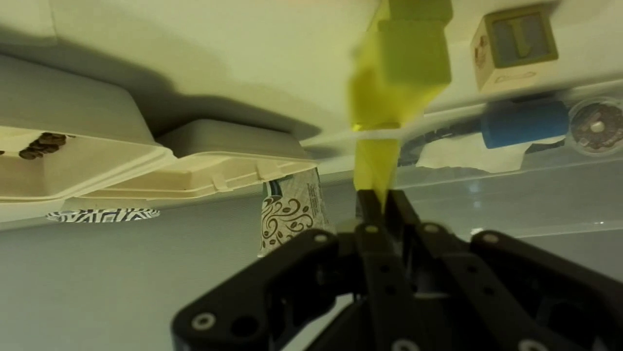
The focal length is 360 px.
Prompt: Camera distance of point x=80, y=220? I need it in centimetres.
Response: The depth is 58.3cm.

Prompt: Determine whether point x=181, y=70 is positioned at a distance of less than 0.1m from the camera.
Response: no

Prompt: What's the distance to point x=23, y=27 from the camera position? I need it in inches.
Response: About 6.1in.

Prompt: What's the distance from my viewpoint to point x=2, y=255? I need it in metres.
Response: 0.865m or so.

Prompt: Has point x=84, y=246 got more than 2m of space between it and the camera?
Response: no

